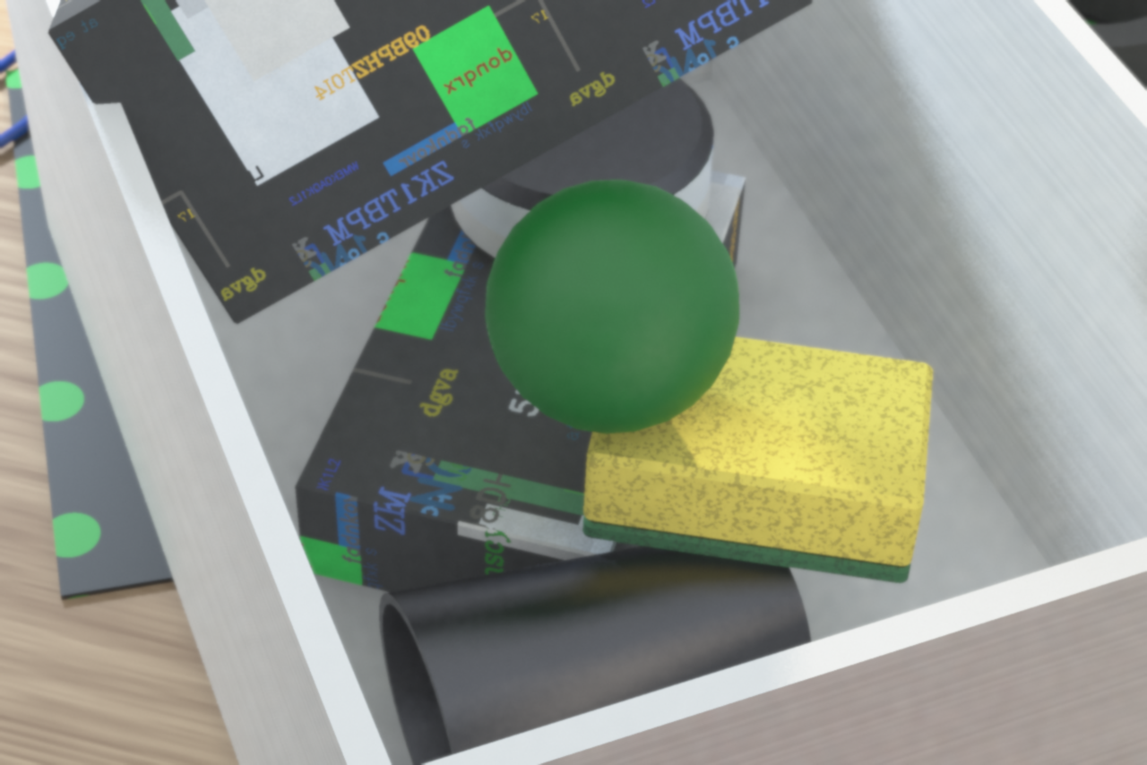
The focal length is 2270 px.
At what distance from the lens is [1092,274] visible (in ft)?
2.061

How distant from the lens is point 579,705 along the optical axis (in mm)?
591

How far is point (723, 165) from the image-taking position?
2.708 feet

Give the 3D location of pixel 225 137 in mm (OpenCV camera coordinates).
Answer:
(-90, -63, 586)

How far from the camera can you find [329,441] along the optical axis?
67.1cm

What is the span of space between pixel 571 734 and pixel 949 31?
0.997ft

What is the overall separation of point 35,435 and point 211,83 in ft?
0.639

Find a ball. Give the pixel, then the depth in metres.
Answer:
[612, 306], 0.562 metres

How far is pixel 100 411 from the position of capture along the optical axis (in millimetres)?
737

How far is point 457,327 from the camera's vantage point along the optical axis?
706 mm

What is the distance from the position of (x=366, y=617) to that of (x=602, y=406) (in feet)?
0.456

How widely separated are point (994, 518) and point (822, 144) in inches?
5.86

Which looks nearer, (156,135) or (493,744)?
(493,744)

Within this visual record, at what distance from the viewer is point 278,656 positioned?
1.638 feet

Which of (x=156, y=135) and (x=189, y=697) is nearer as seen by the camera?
(x=156, y=135)

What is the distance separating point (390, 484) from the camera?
0.660 metres

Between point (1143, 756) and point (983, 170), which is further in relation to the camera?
point (983, 170)

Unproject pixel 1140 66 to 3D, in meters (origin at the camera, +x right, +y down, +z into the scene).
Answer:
(0.204, -0.114, 0.816)
